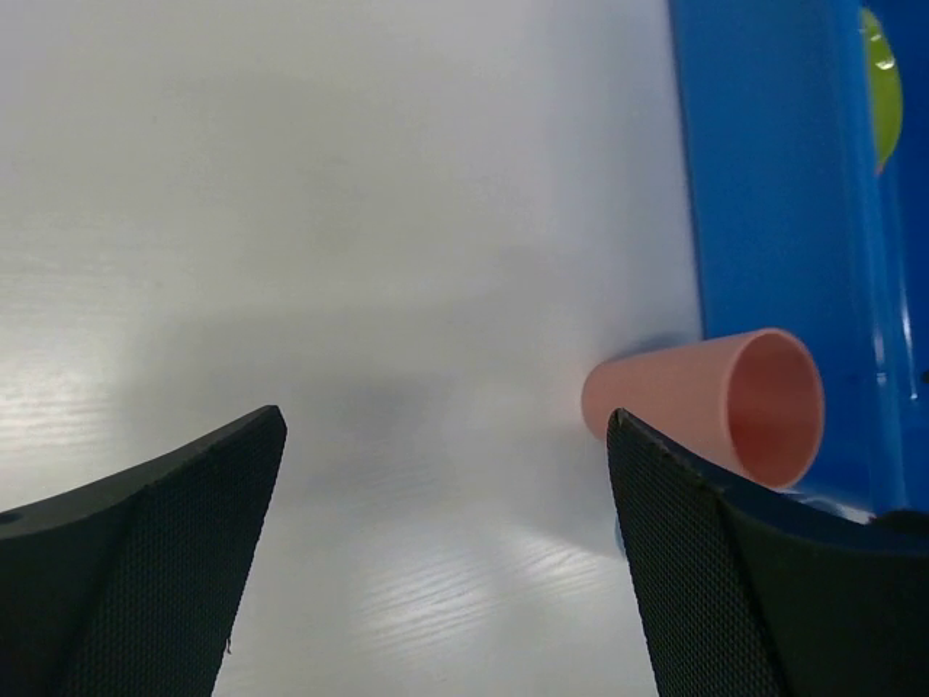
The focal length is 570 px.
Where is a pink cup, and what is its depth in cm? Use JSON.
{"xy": [711, 401], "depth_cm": 28.7}
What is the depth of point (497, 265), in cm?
37.4
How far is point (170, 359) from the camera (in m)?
0.282
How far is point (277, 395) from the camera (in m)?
0.306
